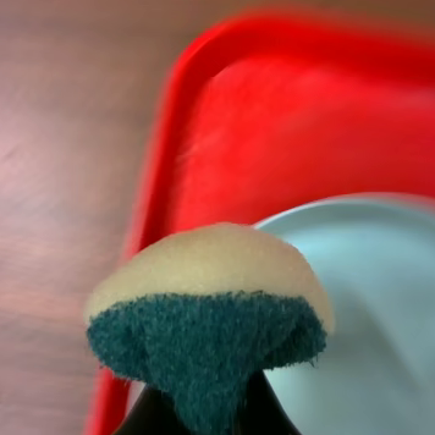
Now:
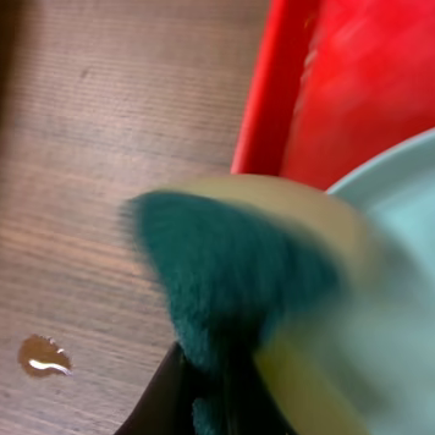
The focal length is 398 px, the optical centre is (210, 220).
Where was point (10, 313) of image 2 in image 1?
out of view
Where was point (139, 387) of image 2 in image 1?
[62, 412]
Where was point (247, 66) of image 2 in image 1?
[139, 158]
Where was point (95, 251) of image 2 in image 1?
[17, 301]
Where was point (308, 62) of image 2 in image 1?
[182, 159]
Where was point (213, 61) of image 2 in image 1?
[114, 153]
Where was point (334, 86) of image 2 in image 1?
[200, 175]
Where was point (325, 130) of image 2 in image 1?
[195, 206]
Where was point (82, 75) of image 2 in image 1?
[6, 158]
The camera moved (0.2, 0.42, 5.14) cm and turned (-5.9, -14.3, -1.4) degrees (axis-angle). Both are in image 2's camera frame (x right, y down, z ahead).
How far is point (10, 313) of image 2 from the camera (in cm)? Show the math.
Match in image 1: out of view, so can't triangulate
Depth ≈ 16.1 cm
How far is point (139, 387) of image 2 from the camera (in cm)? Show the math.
Match in image 1: (62, 412)
Lens distortion: small
Corrected for the turn = (62, 412) rotated by (5.9, 14.3, 1.4) degrees = (168, 352)
Parallax in y = 352 − 387 = -35 px
Pixels from centre = 352 − 220 = 132 px
Depth = (focal length × move down − pixels from centre × move ahead) ÷ parallax = (398 × 0.42 − 132 × 5.14) ÷ (-35) = (167.16 − 678.48) ÷ (-35) = -511.32 ÷ (-35) = 14.6 cm
